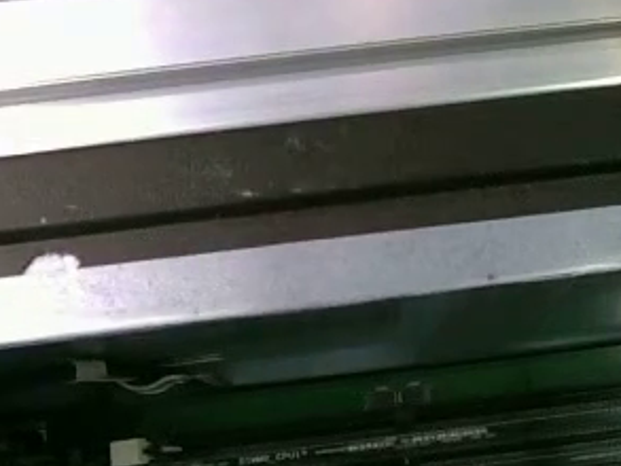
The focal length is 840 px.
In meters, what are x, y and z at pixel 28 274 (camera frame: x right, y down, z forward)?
(-0.027, 0.004, 0.082)

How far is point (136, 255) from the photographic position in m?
0.082

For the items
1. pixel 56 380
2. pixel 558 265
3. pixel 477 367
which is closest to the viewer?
pixel 558 265

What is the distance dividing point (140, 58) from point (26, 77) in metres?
0.037

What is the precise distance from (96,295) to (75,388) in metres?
0.124

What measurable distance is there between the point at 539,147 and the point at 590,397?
15.4 cm

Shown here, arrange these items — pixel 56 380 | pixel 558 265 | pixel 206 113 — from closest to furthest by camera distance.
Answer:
pixel 558 265 < pixel 56 380 < pixel 206 113

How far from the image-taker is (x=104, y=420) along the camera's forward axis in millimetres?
226

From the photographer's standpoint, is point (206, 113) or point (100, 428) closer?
point (100, 428)

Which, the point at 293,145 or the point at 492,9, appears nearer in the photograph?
the point at 293,145

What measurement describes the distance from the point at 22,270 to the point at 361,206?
0.033 meters

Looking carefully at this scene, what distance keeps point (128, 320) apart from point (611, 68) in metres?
0.226

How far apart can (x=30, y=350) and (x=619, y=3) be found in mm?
243

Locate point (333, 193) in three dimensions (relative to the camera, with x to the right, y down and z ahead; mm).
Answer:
(2, -4, 81)

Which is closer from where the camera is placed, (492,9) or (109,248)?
(109,248)

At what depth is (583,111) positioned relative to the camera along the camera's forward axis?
0.267 feet

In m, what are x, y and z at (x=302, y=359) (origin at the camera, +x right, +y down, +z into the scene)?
(-0.002, 0.033, 0.218)

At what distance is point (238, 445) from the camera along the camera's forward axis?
220 millimetres

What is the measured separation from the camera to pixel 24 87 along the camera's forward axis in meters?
0.276

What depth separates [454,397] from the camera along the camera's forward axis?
22.0cm

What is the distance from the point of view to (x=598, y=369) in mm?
219

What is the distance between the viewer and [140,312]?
0.263 ft

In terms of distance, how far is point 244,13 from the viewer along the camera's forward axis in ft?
0.912
